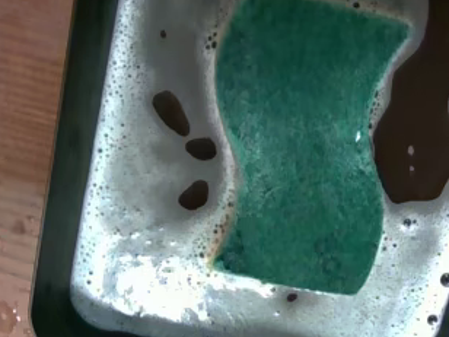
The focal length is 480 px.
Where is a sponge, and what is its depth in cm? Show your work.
Position in the image: (302, 139)
Endpoints: (281, 283), (317, 0)
Span in the image = sqrt((317 - 281)**2 + (283 - 0)**2) = 285 px
True span ~ 12.6 cm
Distance = focal length * true span / span in the image = 480 * 12.6 / 285 = 21.2 cm
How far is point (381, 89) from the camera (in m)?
0.21
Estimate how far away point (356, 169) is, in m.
0.22
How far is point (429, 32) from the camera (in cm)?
20.4
